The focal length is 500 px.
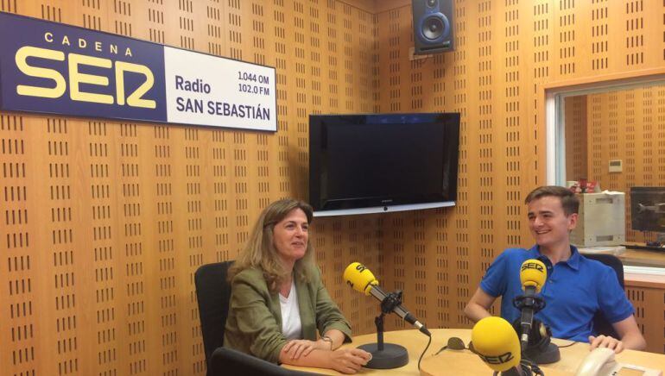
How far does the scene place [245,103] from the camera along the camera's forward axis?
3291 millimetres

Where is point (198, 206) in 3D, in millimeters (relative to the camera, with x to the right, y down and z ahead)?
(-812, 112, 3039)

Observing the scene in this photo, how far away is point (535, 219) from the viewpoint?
2.43 meters

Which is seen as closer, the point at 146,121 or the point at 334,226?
the point at 146,121

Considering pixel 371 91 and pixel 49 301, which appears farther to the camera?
pixel 371 91

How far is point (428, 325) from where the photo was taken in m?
4.18

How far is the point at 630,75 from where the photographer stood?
127 inches

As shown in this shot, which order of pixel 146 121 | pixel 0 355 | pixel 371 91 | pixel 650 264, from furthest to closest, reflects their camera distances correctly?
pixel 371 91 > pixel 650 264 > pixel 146 121 > pixel 0 355

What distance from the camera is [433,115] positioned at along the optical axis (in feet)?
12.5

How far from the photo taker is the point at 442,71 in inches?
160

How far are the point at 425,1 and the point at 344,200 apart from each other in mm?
1630

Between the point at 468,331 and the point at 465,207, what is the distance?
6.17ft

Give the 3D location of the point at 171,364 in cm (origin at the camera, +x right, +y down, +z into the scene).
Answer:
(-93, 101, 289)

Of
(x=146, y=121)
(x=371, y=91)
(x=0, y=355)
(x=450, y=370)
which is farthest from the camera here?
(x=371, y=91)

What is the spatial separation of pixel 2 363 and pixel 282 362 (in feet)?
4.28

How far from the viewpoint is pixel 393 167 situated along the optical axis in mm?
3781

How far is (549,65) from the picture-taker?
356cm

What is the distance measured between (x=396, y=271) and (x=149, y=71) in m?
2.61

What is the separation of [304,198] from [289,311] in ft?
4.78

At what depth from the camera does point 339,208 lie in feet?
11.9

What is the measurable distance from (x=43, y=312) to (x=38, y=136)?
0.83 m

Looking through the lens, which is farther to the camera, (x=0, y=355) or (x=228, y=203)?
(x=228, y=203)

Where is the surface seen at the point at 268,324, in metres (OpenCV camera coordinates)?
(-0.27, 0.58, 2.12)
